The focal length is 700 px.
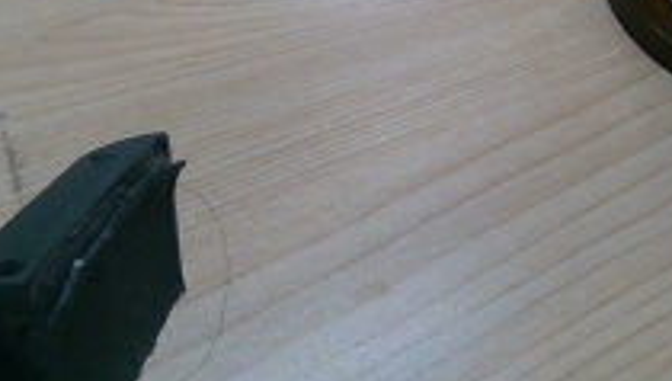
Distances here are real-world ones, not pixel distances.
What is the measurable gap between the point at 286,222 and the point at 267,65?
0.056 m

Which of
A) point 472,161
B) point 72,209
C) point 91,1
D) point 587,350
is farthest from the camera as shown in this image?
point 91,1

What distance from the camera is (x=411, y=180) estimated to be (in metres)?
0.199

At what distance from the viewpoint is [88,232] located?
7.6cm

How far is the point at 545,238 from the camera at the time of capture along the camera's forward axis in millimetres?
192

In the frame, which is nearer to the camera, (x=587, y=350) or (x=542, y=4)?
(x=587, y=350)

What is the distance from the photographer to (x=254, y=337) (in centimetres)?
17.3

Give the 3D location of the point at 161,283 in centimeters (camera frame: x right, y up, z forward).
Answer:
(-2.3, -1.2, 9.4)

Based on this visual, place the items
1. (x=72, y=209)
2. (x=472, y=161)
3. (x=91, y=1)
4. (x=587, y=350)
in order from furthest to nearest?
(x=91, y=1), (x=472, y=161), (x=587, y=350), (x=72, y=209)

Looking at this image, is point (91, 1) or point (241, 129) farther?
point (91, 1)

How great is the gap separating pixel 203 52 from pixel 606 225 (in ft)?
0.435

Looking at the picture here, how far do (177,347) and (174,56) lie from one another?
93mm

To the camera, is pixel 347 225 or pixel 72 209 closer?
pixel 72 209

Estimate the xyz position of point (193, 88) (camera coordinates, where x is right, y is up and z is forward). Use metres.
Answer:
(-0.043, 0.031, 0.211)

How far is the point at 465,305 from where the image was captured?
0.180 m

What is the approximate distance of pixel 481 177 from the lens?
201 millimetres

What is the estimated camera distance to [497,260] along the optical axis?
0.188 metres

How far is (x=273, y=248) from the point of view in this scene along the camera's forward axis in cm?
18.6

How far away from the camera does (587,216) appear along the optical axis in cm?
19.6

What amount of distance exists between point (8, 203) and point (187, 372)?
68 mm

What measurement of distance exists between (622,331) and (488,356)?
0.037 meters

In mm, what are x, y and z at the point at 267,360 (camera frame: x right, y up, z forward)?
(-16, -40, 171)

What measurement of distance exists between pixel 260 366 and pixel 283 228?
37mm
